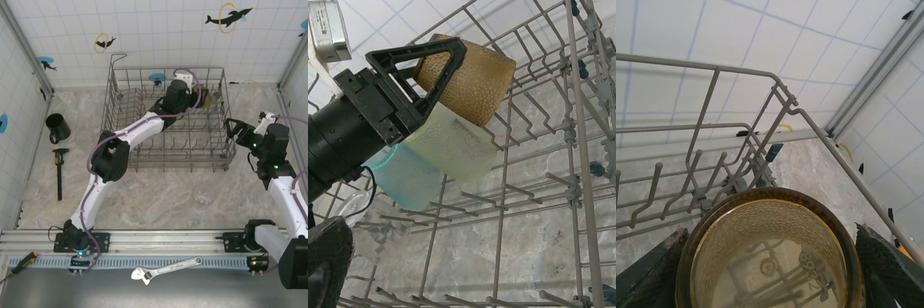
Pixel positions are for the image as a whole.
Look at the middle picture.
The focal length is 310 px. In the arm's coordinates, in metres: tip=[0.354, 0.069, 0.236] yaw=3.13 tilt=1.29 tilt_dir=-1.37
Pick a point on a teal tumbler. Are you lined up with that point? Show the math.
Teal tumbler: pixel (399, 171)
Going straight down, the gripper lands at: (584, 283)
Offset right in the picture ≈ -0.231 m
Offset up in the picture ≈ 0.176 m
Picture right, in the arm's axes = (cos(yaw), sin(yaw)) = (cos(3.13), sin(3.13)) = (-1.000, 0.012)
Picture up, in the arm's axes = (-sin(yaw), cos(yaw)) = (-0.012, -1.000)
Move = offset right × picture right + offset up × picture up = -0.231 × (-1.000, 0.012) + 0.176 × (-0.012, -1.000) = (0.229, -0.179) m
Target = tip + move = (0.354, 0.069) + (0.229, -0.179) = (0.583, -0.110) m
Distance to move = √(0.229² + (-0.179)²) = 0.291 m
Lined up (within 0.02 m)? 0.291 ≥ 0.02, so no
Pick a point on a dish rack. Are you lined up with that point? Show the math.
Dish rack: pixel (575, 73)
Going straight down, the gripper lands at: (584, 283)
Offset right in the picture ≈ 0.021 m (measured in the arm's xy plane; from this camera angle, the point appears left of the landing spot)
Offset up in the picture ≈ 0.128 m
Picture right, in the arm's axes = (cos(yaw), sin(yaw)) = (cos(3.13), sin(3.13)) = (-1.000, 0.012)
Picture up, in the arm's axes = (-sin(yaw), cos(yaw)) = (-0.012, -1.000)
Move = offset right × picture right + offset up × picture up = 0.021 × (-1.000, 0.012) + 0.128 × (-0.012, -1.000) = (-0.023, -0.128) m
Target = tip + move = (0.354, 0.069) + (-0.023, -0.128) = (0.331, -0.059) m
Distance to move = √((-0.023)² + (-0.128)²) = 0.130 m
Lined up (within 0.02 m)? 0.130 ≥ 0.02, so no
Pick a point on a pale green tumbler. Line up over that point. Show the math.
Pale green tumbler: pixel (453, 145)
Going straight down, the gripper lands at: (584, 283)
Offset right in the picture ≈ -0.144 m
Offset up in the picture ≈ 0.179 m
Picture right, in the arm's axes = (cos(yaw), sin(yaw)) = (cos(3.13), sin(3.13)) = (-1.000, 0.012)
Picture up, in the arm's axes = (-sin(yaw), cos(yaw)) = (-0.012, -1.000)
Move = offset right × picture right + offset up × picture up = -0.144 × (-1.000, 0.012) + 0.179 × (-0.012, -1.000) = (0.142, -0.181) m
Target = tip + move = (0.354, 0.069) + (0.142, -0.181) = (0.496, -0.112) m
Distance to move = √(0.142² + (-0.181)²) = 0.230 m
Lined up before the move (within 0.02 m)? 0.230 ≥ 0.02, so no
